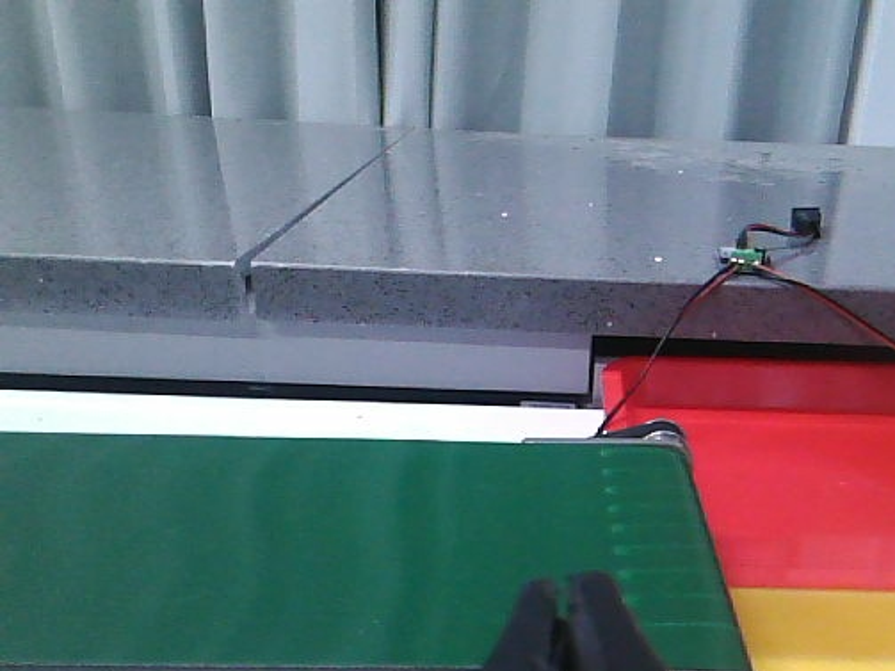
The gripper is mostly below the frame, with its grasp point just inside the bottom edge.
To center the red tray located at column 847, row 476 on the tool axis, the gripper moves 16 centimetres right and 15 centimetres down.
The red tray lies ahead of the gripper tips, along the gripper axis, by 38 centimetres.
